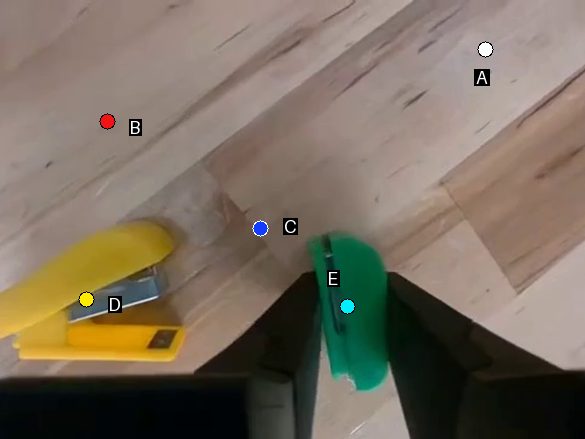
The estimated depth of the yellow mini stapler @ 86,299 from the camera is 0.09 meters.
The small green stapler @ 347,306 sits 0.09 meters from the camera.
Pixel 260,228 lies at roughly 0.11 meters from the camera.
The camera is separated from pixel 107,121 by 0.10 meters.
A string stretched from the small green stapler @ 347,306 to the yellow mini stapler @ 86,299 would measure 0.06 meters.
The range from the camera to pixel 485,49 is 0.11 meters.
